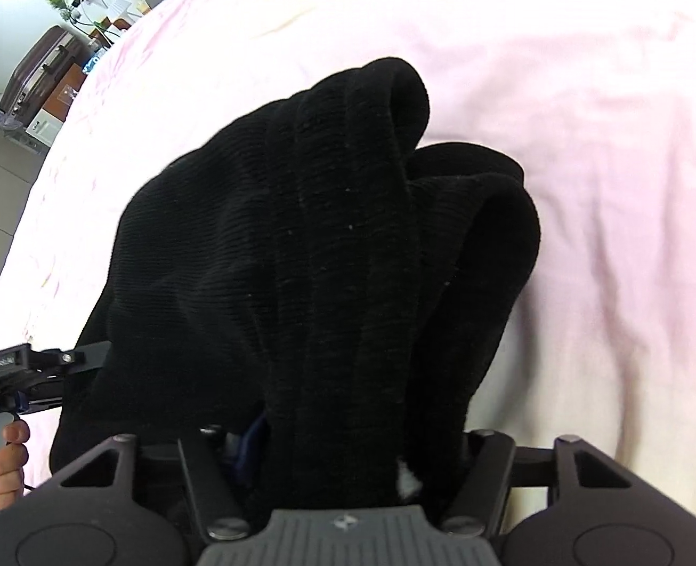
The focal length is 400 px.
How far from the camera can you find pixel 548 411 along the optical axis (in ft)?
0.45

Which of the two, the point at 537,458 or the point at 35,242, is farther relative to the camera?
the point at 35,242

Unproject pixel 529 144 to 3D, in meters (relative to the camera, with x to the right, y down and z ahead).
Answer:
(0.092, -0.073, 0.179)

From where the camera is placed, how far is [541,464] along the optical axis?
3.08 inches

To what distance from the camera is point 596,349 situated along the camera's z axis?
0.14 metres

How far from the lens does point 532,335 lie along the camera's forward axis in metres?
0.15

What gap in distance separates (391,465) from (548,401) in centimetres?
8.7

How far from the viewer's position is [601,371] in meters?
0.13

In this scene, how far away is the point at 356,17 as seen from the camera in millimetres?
305

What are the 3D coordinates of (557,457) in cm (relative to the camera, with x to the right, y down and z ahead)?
(4.8, 3.9, 7.4)

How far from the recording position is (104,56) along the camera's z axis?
75.3 cm

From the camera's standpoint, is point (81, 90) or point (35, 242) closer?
point (35, 242)

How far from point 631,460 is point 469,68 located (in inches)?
9.07

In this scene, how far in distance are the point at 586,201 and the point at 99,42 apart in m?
2.08

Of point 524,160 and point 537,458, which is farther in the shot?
point 524,160

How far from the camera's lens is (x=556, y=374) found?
140 millimetres

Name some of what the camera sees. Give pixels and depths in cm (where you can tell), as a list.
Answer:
- sheet (645,200): 13.9 cm
- pants (309,237)

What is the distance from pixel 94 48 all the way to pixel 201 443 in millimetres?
2130
